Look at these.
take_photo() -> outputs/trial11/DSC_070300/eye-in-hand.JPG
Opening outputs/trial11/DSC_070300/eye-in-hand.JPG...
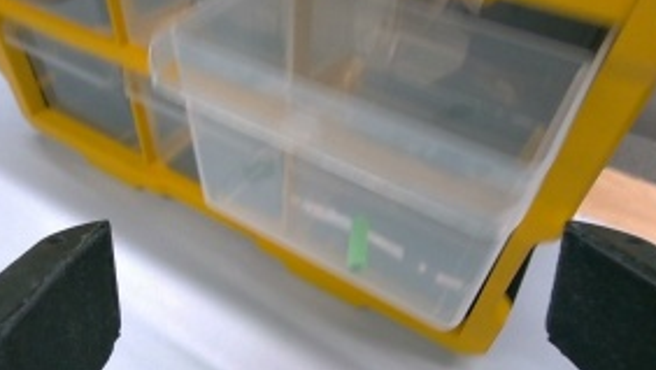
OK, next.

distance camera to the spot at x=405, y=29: 19 centimetres
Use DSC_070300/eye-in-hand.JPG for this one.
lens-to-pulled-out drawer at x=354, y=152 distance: 13 centimetres
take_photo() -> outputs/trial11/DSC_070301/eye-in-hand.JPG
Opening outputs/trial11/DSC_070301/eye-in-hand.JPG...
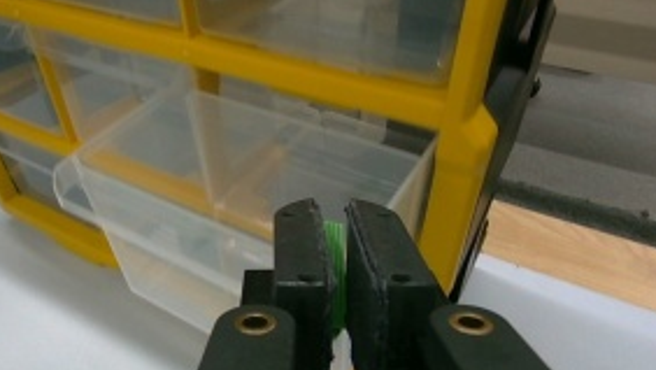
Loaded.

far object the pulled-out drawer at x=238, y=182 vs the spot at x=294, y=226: the pulled-out drawer at x=238, y=182
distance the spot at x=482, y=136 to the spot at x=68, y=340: 32 centimetres
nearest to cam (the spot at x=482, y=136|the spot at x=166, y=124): the spot at x=482, y=136
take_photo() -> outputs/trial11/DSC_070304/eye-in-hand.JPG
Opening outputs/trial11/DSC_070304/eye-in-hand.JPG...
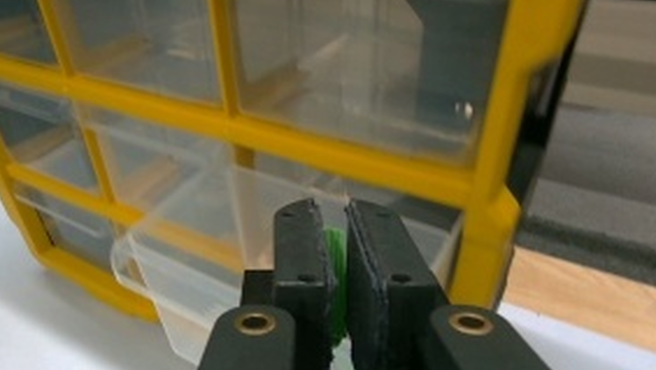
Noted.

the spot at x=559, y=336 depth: 40 centimetres
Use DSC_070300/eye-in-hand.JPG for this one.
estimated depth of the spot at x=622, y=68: 16 centimetres
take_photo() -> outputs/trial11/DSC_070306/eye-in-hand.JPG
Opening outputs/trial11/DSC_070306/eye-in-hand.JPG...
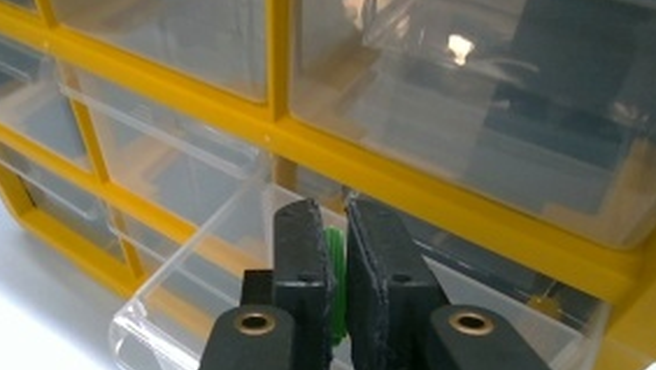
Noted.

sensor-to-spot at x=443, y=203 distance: 16 centimetres
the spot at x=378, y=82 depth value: 15 centimetres
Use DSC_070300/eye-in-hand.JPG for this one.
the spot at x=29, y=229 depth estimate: 34 centimetres
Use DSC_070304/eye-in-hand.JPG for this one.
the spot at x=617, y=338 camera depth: 42 centimetres
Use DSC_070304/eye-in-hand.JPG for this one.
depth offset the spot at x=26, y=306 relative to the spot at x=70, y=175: 7 centimetres
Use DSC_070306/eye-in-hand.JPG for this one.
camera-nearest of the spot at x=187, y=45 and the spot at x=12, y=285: the spot at x=187, y=45
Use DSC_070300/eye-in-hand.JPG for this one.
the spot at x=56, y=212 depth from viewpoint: 35 centimetres
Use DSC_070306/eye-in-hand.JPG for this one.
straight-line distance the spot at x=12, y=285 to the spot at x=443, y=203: 35 centimetres
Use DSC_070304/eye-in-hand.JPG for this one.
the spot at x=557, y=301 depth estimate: 45 centimetres
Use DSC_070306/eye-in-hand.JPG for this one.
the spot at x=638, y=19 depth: 11 centimetres
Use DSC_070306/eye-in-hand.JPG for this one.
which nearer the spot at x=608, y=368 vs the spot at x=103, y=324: the spot at x=608, y=368
